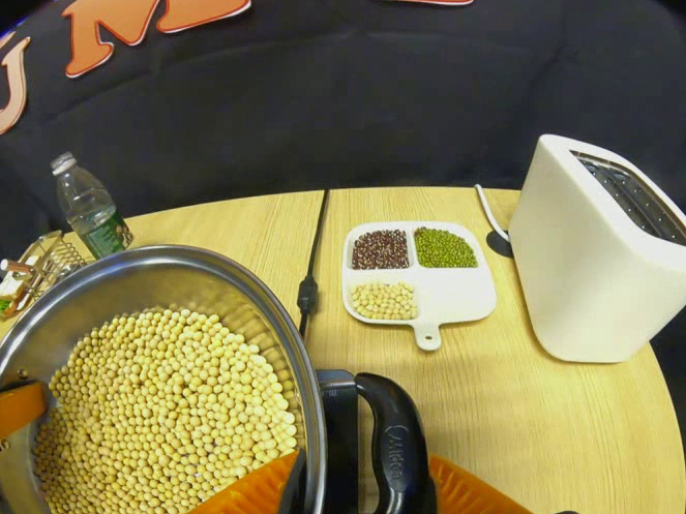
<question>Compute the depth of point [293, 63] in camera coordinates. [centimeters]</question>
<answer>The camera is 39.2 cm from point [293, 63].</answer>
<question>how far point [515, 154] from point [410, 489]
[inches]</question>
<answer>Roughly 22.7 in in a straight line.</answer>
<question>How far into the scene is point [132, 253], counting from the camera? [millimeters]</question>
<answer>That's 191 mm.</answer>
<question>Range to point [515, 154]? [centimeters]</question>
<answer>That's 49.6 cm.</answer>
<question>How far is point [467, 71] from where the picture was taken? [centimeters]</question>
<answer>Around 39.5 cm.</answer>
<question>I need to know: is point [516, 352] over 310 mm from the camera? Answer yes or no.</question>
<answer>No.</answer>
